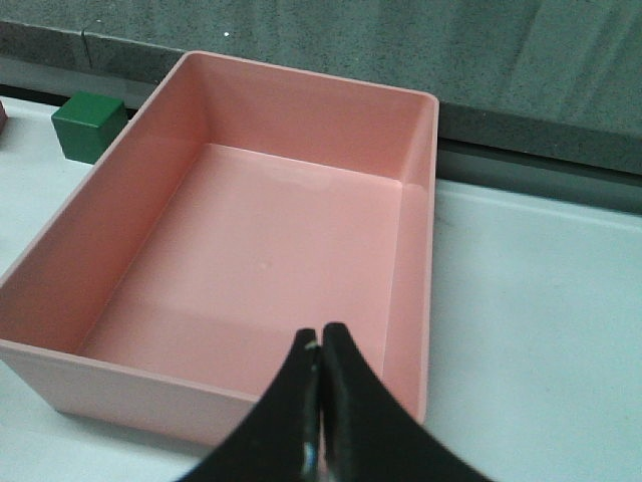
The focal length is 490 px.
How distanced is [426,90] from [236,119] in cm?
19.2

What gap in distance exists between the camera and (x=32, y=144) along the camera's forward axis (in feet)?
1.650

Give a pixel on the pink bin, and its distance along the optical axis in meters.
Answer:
(201, 393), 0.249 meters

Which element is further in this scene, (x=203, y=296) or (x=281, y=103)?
(x=281, y=103)

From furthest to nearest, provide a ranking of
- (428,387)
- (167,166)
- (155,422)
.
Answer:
(167,166), (428,387), (155,422)

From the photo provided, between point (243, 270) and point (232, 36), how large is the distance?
251mm

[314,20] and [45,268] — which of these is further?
[314,20]

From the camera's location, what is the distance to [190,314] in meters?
0.385

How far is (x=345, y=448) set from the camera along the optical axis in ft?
0.224

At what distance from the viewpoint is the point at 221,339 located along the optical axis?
14.69 inches

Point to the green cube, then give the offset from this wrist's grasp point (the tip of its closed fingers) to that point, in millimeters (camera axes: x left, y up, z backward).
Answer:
(88,125), offset (217, 129, -348)

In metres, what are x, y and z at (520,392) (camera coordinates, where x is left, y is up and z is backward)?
(-0.152, -0.122, -0.375)

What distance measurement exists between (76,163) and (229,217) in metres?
0.167

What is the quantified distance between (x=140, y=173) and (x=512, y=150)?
1.141 ft

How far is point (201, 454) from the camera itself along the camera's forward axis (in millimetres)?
319

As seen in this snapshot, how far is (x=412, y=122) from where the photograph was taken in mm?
476

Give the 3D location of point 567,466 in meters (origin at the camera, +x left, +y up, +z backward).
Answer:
(-0.170, -0.162, -0.340)

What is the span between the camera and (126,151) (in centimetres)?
37.8

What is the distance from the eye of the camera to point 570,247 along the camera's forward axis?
48.8cm
